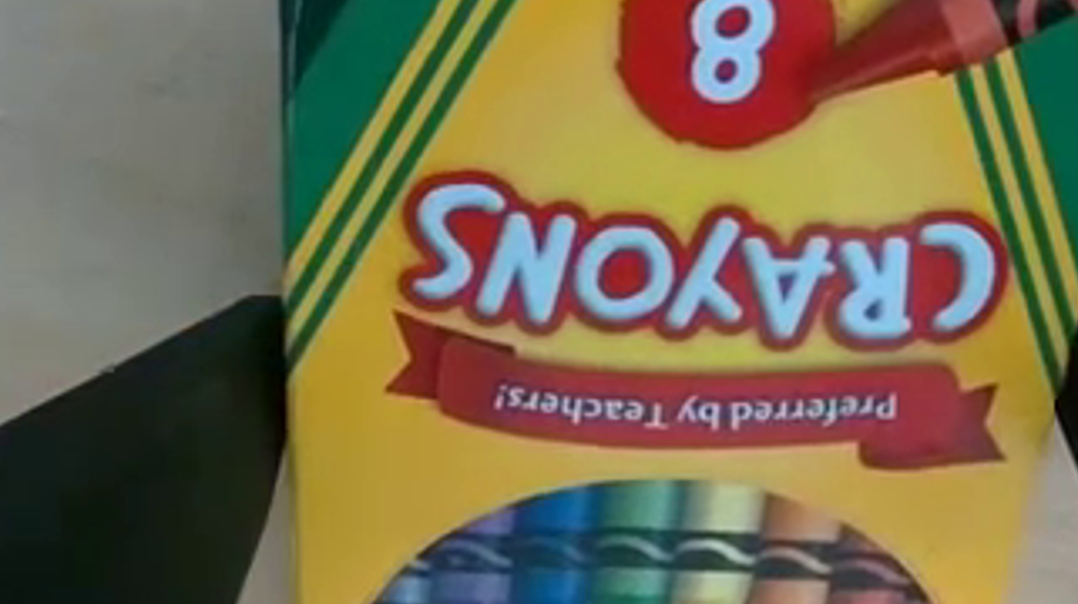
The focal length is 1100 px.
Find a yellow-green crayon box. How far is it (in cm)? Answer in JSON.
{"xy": [706, 152], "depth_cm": 8.7}
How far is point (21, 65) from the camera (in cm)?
9.7
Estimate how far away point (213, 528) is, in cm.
8.7
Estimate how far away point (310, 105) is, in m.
0.086
